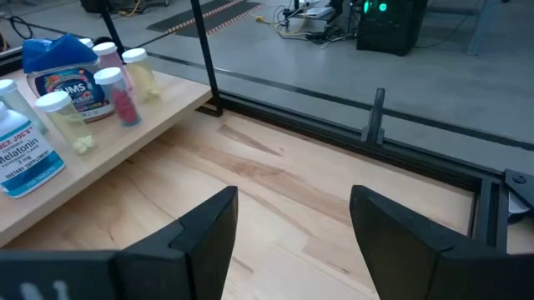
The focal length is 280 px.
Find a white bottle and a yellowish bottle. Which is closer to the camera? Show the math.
White bottle: at (32, 162), depth: about 23.4 cm
Yellowish bottle: at (134, 57), depth: about 31.5 cm
Compare the depths: 23.4 < 31.5
Closer to the camera: white bottle
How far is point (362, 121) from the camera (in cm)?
171.6
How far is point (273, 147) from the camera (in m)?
0.34
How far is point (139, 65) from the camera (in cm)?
32.1
